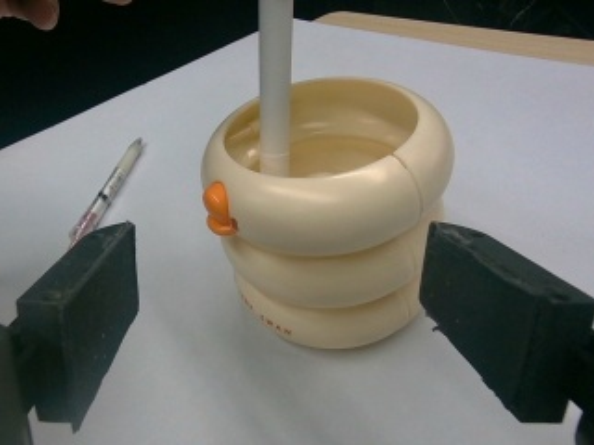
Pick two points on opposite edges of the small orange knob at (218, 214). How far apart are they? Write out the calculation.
True size ≈ 1.9 cm
Edges: (209, 186), (225, 233)
Size in the image = sqrt((225 - 209)^2 + (233 - 186)^2) = 50 px
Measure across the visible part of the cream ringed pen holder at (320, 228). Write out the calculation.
True size ≈ 12.4 cm
Edges: (288, 339), (346, 78)
Size in the image = sqrt((346 - 288)^2 + (339 - 78)^2) = 267 px
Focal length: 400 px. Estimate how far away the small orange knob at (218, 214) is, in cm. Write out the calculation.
Depth = focal length * true size / size in the image = 400 * 1.9 / 50 = 15.2 cm
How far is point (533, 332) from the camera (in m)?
0.07
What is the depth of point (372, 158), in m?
0.20
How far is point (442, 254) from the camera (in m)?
0.09
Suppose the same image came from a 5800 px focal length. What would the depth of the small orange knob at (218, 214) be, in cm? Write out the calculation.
Depth = focal length * true size / size in the image = 5800 * 1.9 / 50 = 220.4 cm
